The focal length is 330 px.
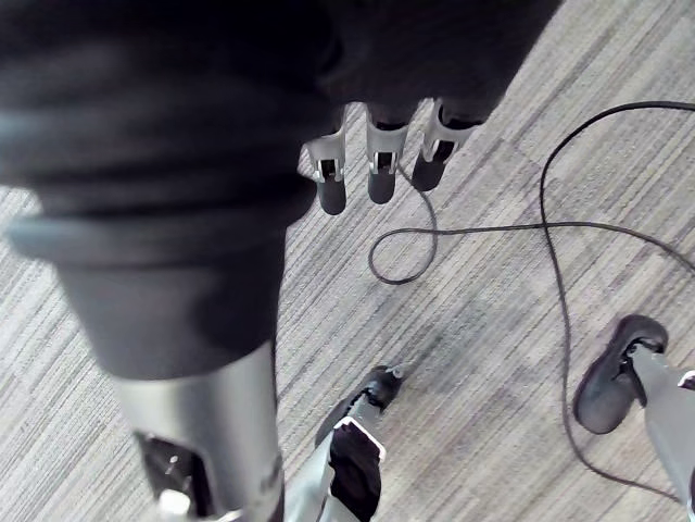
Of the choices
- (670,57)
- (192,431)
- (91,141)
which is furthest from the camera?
(670,57)

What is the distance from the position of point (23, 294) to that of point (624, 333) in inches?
44.79

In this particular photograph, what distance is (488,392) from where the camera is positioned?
55.8cm

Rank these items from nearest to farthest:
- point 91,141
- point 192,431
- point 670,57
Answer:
1. point 91,141
2. point 192,431
3. point 670,57

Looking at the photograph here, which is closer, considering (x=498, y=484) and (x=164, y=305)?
(x=164, y=305)

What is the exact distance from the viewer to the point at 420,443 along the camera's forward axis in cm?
56.9

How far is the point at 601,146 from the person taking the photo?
55.5 centimetres

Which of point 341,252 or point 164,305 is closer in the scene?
point 164,305

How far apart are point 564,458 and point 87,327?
0.692 meters

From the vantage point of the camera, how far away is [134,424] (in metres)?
0.080

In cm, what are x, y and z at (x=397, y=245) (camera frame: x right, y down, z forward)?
(10.7, -5.2, 59.3)

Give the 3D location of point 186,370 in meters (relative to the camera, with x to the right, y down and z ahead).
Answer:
(-0.034, 0.021, 0.072)

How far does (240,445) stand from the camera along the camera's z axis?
9.2cm

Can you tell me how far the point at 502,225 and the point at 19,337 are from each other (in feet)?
3.267

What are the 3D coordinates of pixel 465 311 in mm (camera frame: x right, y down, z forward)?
(220, 66, 571)

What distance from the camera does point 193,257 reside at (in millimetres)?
60

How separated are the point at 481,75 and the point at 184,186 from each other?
0.211 feet

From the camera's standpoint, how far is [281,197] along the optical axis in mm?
64

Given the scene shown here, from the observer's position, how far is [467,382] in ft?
1.850

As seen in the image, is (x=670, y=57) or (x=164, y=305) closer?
(x=164, y=305)

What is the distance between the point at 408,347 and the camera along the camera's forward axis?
582 mm

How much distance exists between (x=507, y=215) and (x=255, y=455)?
58.8cm

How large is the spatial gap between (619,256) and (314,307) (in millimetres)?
523
